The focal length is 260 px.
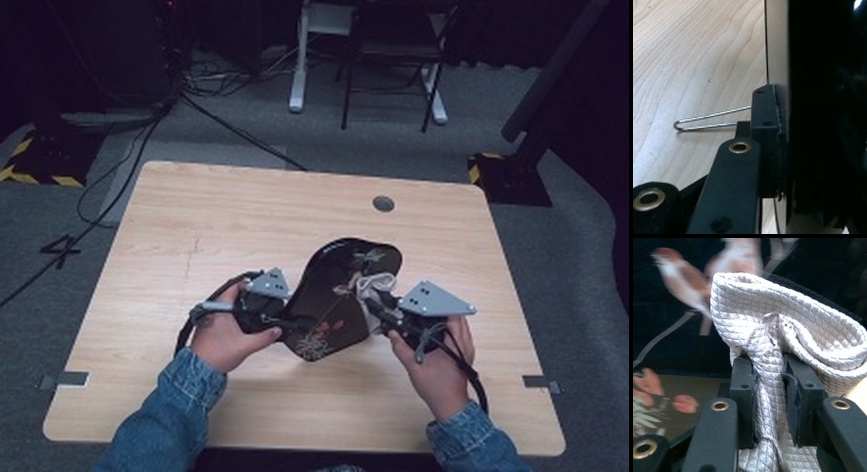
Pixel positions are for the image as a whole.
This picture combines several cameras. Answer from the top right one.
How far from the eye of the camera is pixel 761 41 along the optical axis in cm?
27.3

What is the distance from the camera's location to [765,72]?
249 millimetres

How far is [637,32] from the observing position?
0.841 feet

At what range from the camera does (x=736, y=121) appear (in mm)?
217

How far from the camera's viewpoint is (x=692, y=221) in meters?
0.06

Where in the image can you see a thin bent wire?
(708, 118)

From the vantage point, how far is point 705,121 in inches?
8.40

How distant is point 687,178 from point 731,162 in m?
0.12

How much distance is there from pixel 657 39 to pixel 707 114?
9.7 cm

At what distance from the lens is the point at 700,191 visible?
0.250 feet

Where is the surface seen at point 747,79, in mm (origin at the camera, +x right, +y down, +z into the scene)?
(-2, -35, 242)

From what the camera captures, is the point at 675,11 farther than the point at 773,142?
Yes

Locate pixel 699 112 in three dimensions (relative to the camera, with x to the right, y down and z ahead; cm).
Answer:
(-4.1, -0.3, 21.7)

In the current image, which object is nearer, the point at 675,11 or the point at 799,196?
the point at 799,196

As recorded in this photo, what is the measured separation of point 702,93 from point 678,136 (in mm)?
45

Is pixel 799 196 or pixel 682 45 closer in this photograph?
pixel 799 196

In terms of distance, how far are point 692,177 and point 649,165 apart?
31 mm

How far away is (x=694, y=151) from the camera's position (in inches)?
7.82
